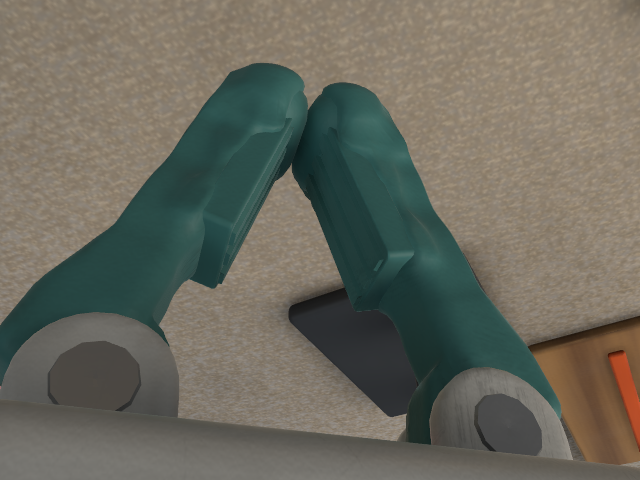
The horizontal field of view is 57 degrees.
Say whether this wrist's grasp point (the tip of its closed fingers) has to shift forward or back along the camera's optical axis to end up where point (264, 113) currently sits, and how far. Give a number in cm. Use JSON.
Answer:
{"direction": "back", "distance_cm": 1.9}

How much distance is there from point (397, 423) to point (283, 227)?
0.754 ft

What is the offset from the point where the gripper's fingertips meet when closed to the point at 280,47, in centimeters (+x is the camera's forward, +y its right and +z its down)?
(9.0, -1.0, -4.3)

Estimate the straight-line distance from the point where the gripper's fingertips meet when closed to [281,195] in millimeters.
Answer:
145

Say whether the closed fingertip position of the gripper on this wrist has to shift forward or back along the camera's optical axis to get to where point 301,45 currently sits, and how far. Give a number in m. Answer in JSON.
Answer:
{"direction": "forward", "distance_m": 0.090}

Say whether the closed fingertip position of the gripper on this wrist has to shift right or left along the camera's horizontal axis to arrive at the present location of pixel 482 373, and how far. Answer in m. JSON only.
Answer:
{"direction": "right", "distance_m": 0.026}

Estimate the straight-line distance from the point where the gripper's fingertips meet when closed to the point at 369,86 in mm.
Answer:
111

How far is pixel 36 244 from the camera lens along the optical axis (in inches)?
11.25

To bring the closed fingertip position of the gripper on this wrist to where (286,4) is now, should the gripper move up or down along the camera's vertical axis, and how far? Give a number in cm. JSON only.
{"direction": "up", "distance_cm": 5.4}

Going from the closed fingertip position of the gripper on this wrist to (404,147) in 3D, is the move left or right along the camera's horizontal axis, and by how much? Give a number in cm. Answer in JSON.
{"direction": "right", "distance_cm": 2.0}

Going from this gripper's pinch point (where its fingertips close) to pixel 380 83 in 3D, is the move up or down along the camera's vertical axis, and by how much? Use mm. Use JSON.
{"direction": "up", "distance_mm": 34}

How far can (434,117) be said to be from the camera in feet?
0.772

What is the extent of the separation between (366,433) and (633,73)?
12.80 inches

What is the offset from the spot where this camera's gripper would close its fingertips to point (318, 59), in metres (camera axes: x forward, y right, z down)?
(0.094, 0.004, -0.040)

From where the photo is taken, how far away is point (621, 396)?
0.396 meters

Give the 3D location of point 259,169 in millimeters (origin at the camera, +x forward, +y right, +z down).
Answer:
(94, -10, -11)

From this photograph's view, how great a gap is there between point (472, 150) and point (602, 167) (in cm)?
5.9

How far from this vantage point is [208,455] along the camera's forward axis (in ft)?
0.155

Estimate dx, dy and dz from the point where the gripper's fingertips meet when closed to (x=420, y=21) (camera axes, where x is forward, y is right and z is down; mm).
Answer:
(84, 39, -50)

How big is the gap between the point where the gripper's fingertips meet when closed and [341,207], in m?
0.026
